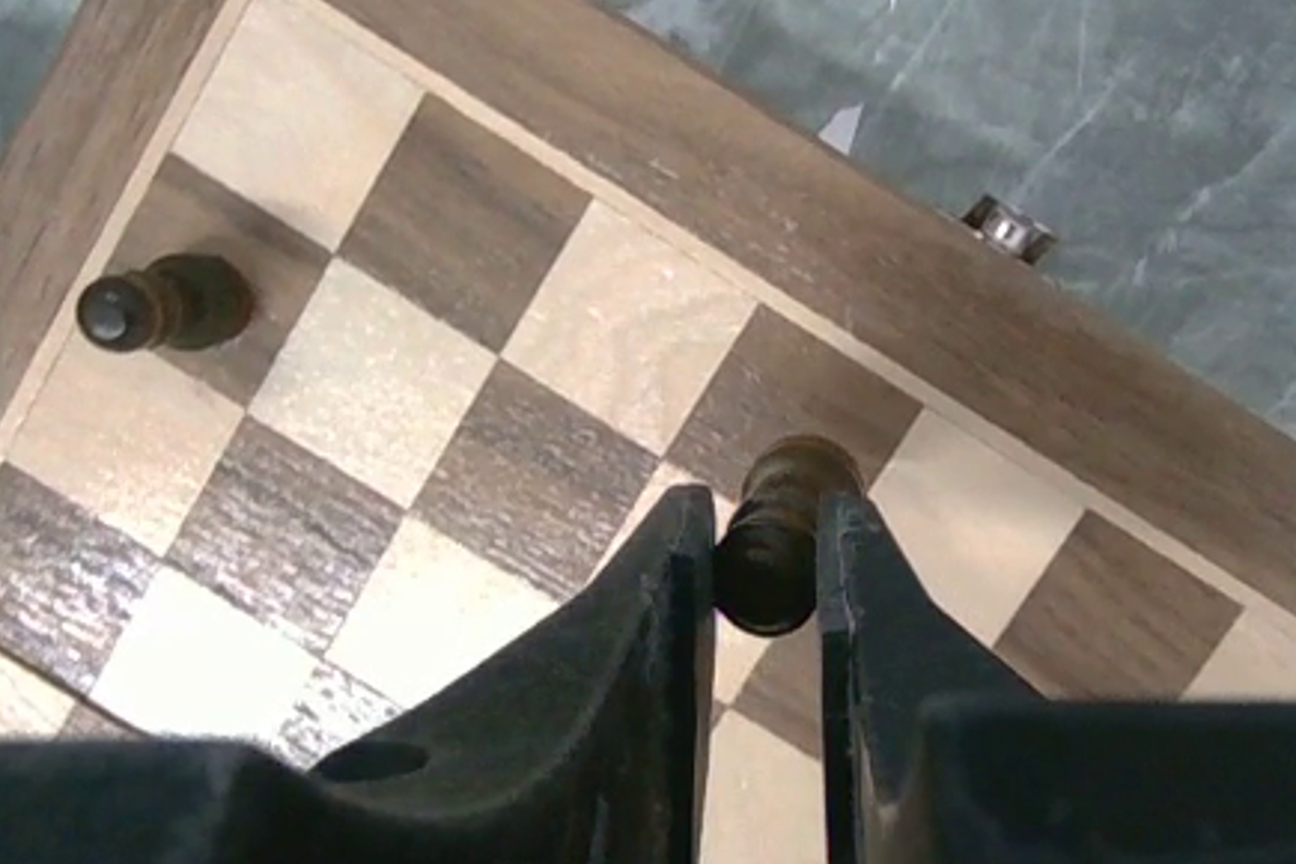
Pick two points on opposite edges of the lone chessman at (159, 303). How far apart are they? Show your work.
Actual size ≈ 2.8 cm
Edges: (75, 310), (253, 296)
Size in the image = √((253 − 75)² + (310 − 296)²) = 179 px
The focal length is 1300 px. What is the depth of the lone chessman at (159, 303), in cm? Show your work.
Distance from the camera = focal length × actual size / size in the image = 1300 × 2.8 / 179 = 20.3 cm
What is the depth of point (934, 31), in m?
0.221
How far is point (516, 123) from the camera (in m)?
0.201
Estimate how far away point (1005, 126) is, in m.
0.223
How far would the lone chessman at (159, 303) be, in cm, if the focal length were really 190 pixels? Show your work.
Distance from the camera = focal length × actual size / size in the image = 190 × 2.8 / 179 = 3.0 cm
